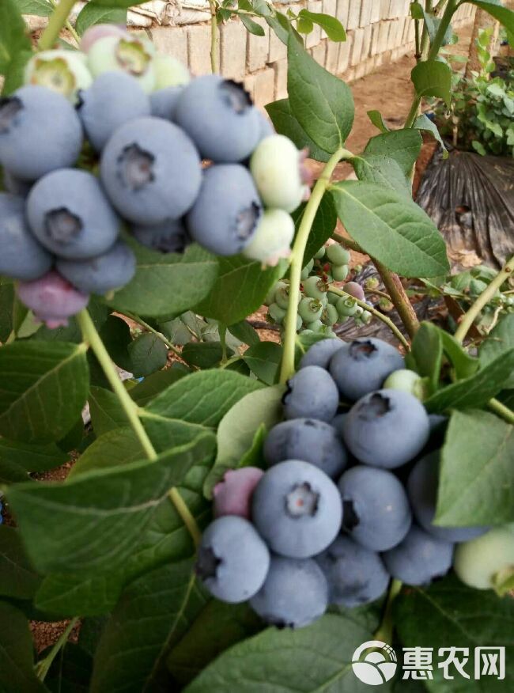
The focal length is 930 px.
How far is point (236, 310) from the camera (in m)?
0.23
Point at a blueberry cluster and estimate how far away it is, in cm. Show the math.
Pixel: (332, 495)
Opposite edges: (263, 619), (403, 362)
Size in the image = √((403 − 263)² + (619 − 362)²) = 293 px
Actual size ≈ 5.4 cm
Depth = focal length × actual size / size in the image = 930 × 5.4 / 293 = 17.1 cm
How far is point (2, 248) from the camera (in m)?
0.16
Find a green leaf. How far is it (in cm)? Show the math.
Pixel: (98, 511)
Opposite edges: (25, 546), (212, 444)
Size in the image = √((212 − 25)² + (546 − 444)²) = 213 px
Actual size ≈ 3.6 cm
Depth = focal length × actual size / size in the image = 930 × 3.6 / 213 = 15.7 cm
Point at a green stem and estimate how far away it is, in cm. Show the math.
Pixel: (299, 260)
Opposite edges: (280, 380), (338, 149)
Size in the image = √((338 − 280)² + (380 − 149)²) = 238 px
Actual size ≈ 5.6 cm
Depth = focal length × actual size / size in the image = 930 × 5.6 / 238 = 21.9 cm
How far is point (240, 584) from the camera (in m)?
0.17
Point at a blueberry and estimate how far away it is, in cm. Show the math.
Pixel: (151, 171)
Opposite edges: (130, 121), (170, 218)
Size in the image = √((170 − 130)² + (218 − 121)²) = 105 px
Actual size ≈ 1.7 cm
Depth = focal length × actual size / size in the image = 930 × 1.7 / 105 = 15.1 cm
